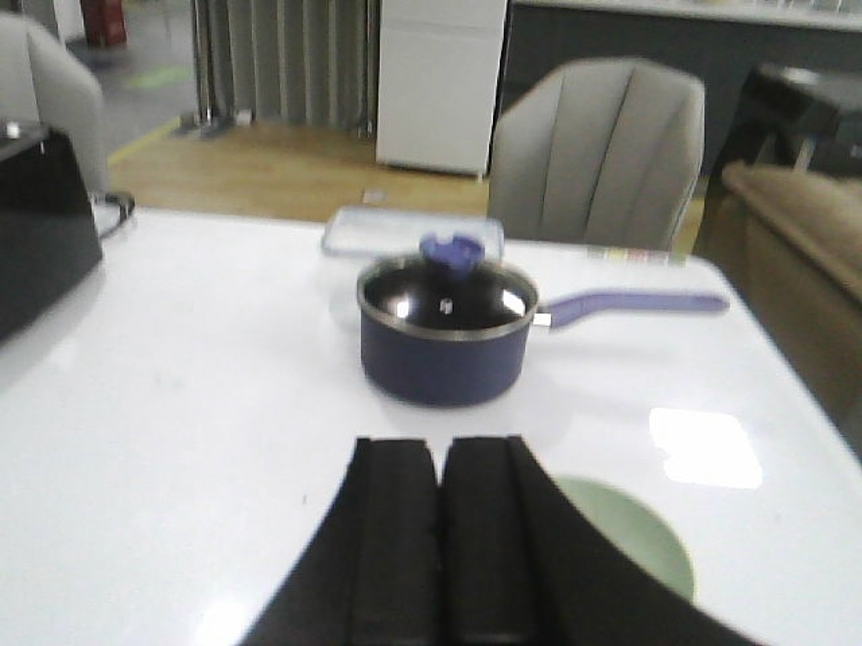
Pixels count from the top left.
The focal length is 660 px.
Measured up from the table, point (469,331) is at 91 mm.
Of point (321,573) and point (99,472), point (99,472) is lower.
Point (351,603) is 325 mm above the table.
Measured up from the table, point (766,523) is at 0 mm.
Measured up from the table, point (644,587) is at 330 mm.
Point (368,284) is 89 mm above the table.
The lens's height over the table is 393 mm.
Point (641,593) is 330 mm above the table.
